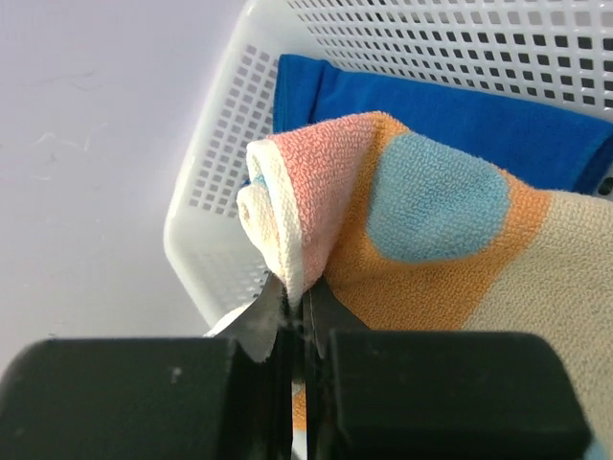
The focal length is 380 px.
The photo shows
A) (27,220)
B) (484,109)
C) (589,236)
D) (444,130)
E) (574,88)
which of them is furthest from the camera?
(27,220)

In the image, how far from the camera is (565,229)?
12.1 cm

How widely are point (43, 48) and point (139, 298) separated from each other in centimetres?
25.3

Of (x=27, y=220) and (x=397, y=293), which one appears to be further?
(x=27, y=220)

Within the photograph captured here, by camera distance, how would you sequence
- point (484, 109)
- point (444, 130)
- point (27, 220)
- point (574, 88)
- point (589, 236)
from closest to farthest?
1. point (589, 236)
2. point (574, 88)
3. point (484, 109)
4. point (444, 130)
5. point (27, 220)

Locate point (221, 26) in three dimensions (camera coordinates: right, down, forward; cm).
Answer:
(-7.9, -19.0, 34.5)

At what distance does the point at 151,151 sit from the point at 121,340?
362mm

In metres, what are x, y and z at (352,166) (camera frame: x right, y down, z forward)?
(0.014, -0.020, 0.115)

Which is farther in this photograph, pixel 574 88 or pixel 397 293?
pixel 574 88

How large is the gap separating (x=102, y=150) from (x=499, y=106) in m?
0.325

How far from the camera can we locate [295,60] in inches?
14.09

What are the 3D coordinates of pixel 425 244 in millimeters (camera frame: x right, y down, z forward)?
(39, 4, 125)

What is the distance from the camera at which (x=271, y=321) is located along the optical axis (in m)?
0.090

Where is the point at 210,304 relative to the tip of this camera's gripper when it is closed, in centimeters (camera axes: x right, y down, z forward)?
(-7.4, 3.9, 14.9)

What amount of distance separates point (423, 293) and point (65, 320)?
15.30 inches

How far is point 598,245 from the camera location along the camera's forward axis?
0.120 m

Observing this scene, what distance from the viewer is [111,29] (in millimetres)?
300

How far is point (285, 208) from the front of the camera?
101 mm

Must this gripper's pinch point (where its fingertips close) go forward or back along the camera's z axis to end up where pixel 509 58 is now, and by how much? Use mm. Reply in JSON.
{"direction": "forward", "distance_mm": 73}

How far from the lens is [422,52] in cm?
26.1

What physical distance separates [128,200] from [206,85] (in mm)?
135

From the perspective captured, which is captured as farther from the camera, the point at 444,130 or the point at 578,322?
the point at 444,130

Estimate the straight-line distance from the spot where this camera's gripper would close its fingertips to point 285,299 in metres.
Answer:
0.041

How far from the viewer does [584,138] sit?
8.39 inches

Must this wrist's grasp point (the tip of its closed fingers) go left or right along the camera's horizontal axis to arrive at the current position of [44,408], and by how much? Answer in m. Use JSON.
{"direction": "left", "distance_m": 0.018}

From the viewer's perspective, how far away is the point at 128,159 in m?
0.351

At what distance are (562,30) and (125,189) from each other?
1.160 feet
